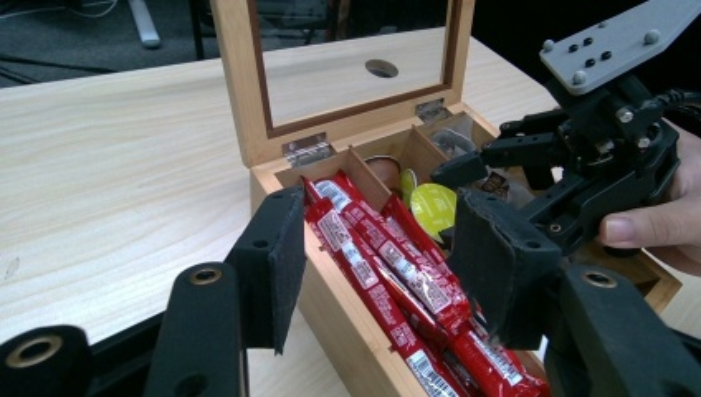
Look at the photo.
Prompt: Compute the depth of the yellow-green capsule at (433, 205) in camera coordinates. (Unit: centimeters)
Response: 25.8 centimeters.

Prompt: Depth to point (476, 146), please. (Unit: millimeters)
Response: 348 millimeters.

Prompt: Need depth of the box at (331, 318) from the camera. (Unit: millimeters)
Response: 217 millimeters.

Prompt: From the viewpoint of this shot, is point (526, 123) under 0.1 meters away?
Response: Nope.

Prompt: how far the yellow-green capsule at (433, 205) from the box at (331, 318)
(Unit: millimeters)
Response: 107 millimeters.

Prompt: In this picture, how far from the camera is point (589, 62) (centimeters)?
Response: 17.8 centimeters.

